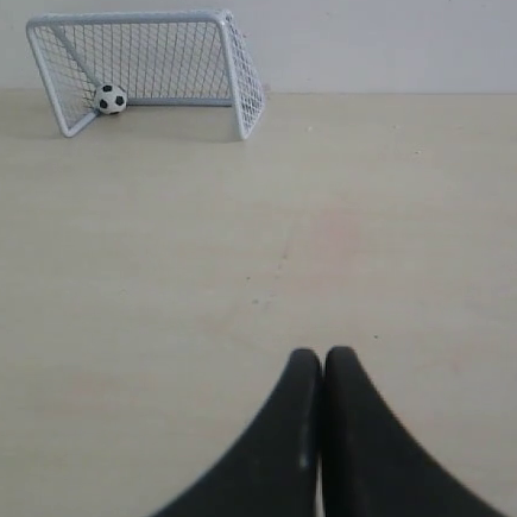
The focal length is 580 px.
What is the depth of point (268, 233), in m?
0.46
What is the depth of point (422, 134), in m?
0.58
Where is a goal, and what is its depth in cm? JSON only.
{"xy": [171, 58], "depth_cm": 66.3}
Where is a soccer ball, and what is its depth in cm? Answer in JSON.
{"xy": [108, 96], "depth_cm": 66.6}
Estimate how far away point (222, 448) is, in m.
0.31
